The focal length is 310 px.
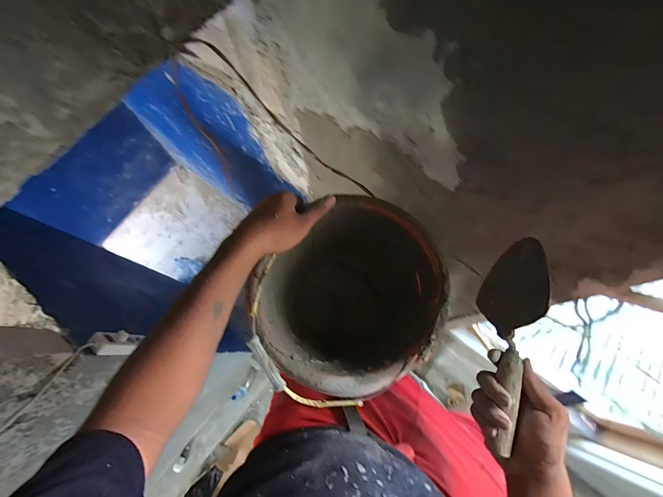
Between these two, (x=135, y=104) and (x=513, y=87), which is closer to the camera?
(x=513, y=87)

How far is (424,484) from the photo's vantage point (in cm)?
36.8

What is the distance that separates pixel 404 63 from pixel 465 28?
0.10 m

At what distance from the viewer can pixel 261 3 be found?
553 mm

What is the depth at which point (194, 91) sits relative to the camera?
3.840 feet

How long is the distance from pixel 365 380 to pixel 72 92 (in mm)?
560

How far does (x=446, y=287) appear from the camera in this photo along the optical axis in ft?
1.51

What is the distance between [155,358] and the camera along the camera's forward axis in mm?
349

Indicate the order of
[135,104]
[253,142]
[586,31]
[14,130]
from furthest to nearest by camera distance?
1. [135,104]
2. [253,142]
3. [14,130]
4. [586,31]

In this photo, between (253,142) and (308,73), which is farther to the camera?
(253,142)

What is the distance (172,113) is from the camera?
5.684 feet

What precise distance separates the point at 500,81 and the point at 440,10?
0.11 m

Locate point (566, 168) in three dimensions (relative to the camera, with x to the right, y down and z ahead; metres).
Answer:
(0.308, -0.105, 0.407)

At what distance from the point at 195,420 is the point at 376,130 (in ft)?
7.33

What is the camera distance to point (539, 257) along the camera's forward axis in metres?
0.41

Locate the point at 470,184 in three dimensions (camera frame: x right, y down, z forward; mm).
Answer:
(248, -115, 554)

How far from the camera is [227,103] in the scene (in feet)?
3.52

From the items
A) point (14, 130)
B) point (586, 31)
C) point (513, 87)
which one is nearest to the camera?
point (586, 31)

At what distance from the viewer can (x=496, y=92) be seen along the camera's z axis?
0.38 m

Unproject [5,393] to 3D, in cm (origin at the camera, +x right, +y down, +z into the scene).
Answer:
(-69.9, 31.1, 66.5)

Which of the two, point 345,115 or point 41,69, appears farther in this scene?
point 345,115

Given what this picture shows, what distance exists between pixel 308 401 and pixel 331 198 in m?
0.28

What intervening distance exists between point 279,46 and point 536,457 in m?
0.79
